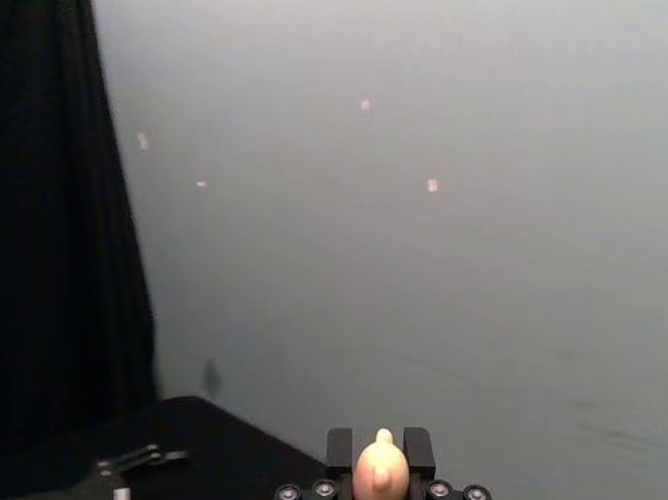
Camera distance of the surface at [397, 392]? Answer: Measured from the camera, the surface at [397, 392] is 57.2 centimeters away.
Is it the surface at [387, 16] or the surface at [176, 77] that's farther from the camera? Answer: As for the surface at [387, 16] and the surface at [176, 77], the farther away is the surface at [176, 77].
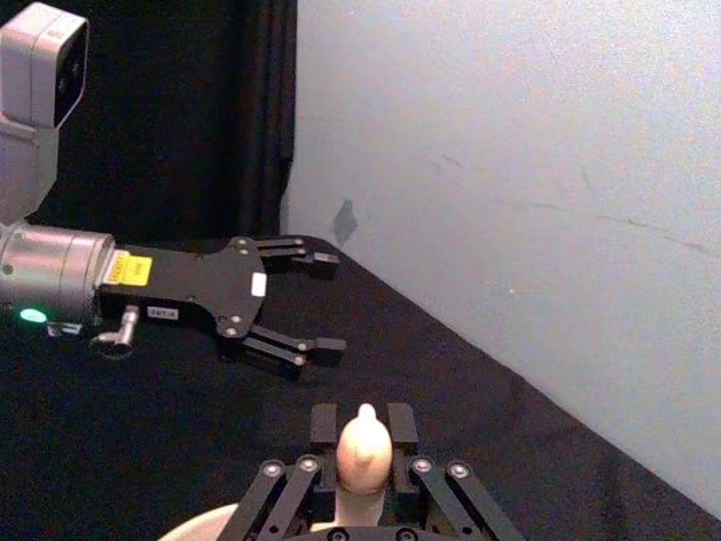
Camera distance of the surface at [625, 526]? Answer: Measured from the camera, the surface at [625, 526] is 36.0 centimeters away.
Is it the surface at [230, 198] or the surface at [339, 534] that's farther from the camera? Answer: As for the surface at [230, 198] and the surface at [339, 534], the farther away is the surface at [230, 198].
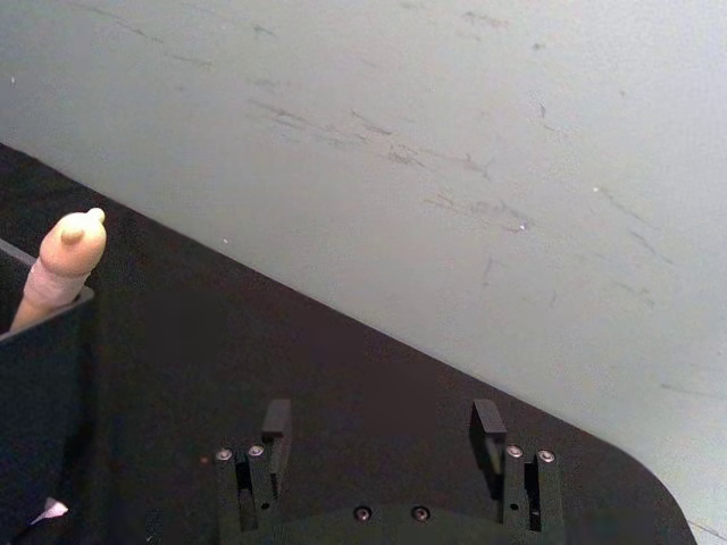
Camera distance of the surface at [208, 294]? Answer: Measured from the camera, the surface at [208, 294] is 40.4 centimeters away.
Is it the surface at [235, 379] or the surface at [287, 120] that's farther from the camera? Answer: As for the surface at [235, 379] and the surface at [287, 120], the farther away is the surface at [287, 120].
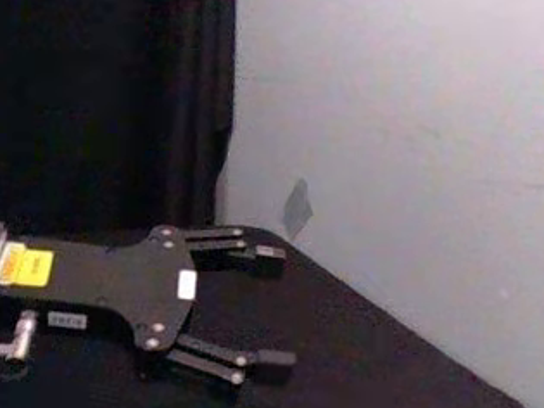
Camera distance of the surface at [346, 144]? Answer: Measured from the camera, the surface at [346, 144] is 72.2 centimeters away.
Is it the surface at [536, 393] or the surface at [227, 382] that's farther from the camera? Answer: As for the surface at [536, 393] and the surface at [227, 382], the farther away is the surface at [536, 393].
